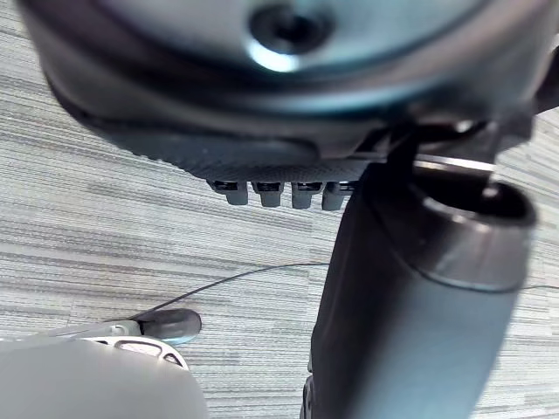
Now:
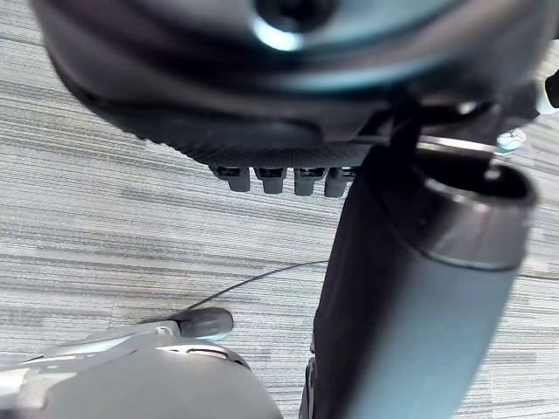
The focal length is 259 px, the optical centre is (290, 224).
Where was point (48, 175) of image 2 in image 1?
[10, 165]
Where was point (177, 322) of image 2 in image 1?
[139, 323]
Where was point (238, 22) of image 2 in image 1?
moved
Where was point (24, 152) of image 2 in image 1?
out of view
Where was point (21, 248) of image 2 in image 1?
out of view
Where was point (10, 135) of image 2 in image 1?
out of view
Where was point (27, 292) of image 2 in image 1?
out of view
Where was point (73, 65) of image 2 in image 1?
on the gripper
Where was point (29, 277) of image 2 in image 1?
out of view
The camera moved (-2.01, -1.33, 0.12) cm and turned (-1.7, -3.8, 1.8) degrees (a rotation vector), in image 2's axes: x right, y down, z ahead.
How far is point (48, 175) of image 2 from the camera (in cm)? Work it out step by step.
Same point in image 1: (10, 165)
Lens distortion: small
Without the rotation = (10, 165) rotated by (1.7, 3.8, -1.8) degrees = (42, 169)
Parallax in x = 42 − 48 = -6 px, too small to triangulate
Depth by eye ≈ 52.7 cm
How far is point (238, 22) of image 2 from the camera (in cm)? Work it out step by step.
Same point in image 1: it moved, so can't triangulate
Depth by eye ≈ 4.1 cm
